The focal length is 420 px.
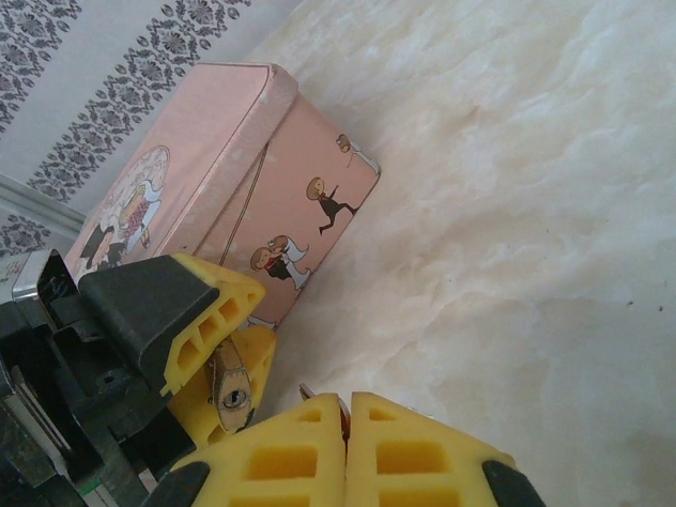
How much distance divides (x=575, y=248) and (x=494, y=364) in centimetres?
5.2

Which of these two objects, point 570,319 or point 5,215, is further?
point 5,215

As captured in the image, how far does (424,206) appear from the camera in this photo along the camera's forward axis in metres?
0.215

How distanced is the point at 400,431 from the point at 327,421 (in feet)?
0.044

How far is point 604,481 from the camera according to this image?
0.118 metres

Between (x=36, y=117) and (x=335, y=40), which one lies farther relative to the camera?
(x=36, y=117)

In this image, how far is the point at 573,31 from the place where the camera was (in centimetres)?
20.0

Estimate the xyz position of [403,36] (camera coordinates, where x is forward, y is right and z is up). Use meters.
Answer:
(0.305, 0.048, 0.157)

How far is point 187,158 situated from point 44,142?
2.034 feet

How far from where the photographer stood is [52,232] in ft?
2.625

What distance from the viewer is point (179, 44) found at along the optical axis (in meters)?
0.556

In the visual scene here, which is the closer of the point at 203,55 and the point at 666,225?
the point at 666,225

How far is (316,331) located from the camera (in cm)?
22.8

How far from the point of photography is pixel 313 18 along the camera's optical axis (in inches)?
17.50

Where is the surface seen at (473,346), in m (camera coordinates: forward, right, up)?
(0.163, 0.053, -0.036)

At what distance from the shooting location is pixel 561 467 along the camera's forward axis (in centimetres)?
12.6

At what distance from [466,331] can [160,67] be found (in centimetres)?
58.6

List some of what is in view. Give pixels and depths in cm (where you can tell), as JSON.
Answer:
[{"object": "thin silvery key", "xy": [308, 395]}, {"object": "small brass padlock", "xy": [230, 395], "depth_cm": 17.2}]
